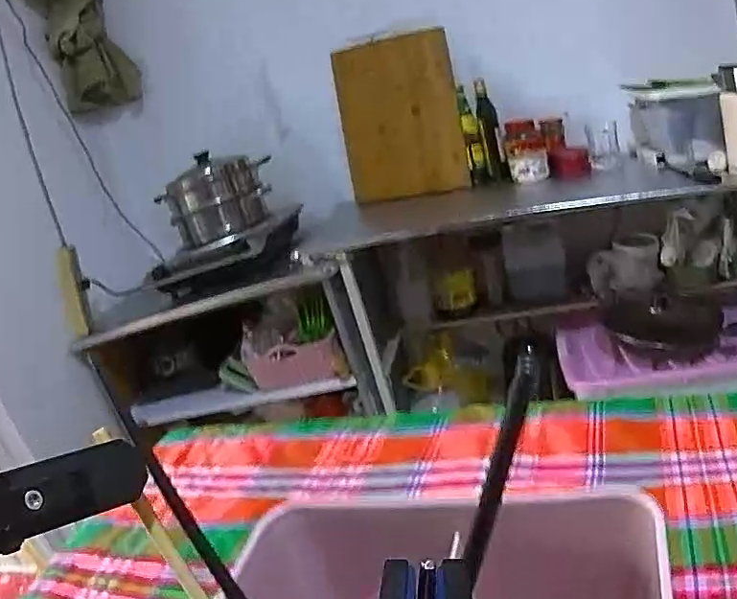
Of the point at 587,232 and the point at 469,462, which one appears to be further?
the point at 587,232

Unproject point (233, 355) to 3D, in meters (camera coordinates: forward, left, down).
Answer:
(1.453, 0.339, 0.131)

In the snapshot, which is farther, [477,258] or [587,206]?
[477,258]

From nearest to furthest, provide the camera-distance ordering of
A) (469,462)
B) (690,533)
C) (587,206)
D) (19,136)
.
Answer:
(690,533) → (469,462) → (587,206) → (19,136)

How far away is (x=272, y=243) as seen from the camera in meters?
1.37

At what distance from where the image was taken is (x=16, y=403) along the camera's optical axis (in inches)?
47.24

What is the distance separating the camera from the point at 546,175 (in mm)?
1391

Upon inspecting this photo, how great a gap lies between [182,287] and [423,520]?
4.092 ft

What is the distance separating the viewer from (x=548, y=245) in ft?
4.80

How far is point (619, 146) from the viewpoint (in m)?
1.44

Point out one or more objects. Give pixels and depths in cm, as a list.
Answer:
- bin (574, 570): 18.6 cm

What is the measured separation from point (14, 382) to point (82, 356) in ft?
0.76

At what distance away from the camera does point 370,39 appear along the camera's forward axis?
1504 millimetres

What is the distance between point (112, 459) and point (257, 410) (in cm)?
154.2

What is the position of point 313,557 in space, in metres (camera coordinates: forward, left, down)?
(0.222, 0.024, 0.103)

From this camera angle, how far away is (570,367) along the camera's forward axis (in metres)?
1.31

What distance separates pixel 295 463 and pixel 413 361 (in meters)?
1.11

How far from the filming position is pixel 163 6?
60.92 inches
